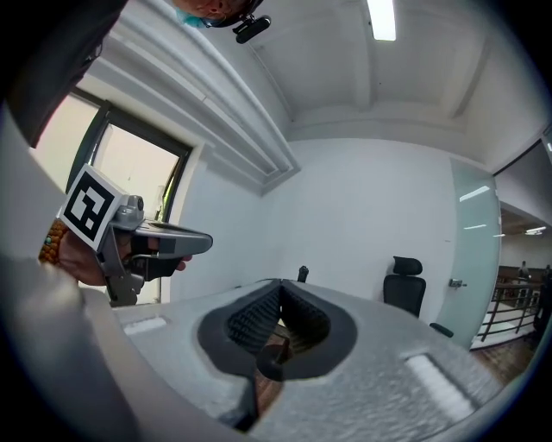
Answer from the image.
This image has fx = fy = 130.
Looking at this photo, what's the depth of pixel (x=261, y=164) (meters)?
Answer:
1.813 meters
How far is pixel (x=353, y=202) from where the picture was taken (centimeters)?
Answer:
136.8 centimeters
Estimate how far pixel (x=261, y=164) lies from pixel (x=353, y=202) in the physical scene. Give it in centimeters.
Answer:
132.6 centimeters
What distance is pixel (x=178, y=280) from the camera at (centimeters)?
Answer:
95.9 centimeters
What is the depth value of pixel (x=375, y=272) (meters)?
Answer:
1.111 meters
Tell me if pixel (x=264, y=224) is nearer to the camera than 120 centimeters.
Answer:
No
